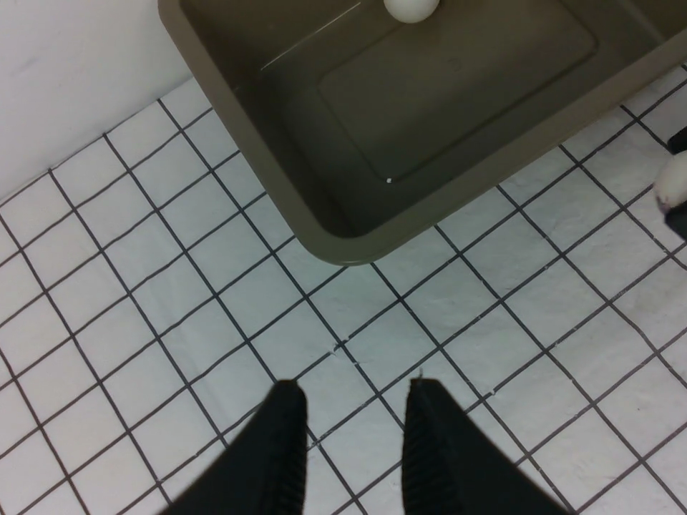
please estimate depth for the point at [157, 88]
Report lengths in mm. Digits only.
478

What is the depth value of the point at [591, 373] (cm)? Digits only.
38.1

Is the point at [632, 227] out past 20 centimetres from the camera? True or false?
true

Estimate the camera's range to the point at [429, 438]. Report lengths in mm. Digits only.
92

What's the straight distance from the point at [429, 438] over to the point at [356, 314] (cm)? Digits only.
32.1

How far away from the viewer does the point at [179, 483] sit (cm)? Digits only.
40.0

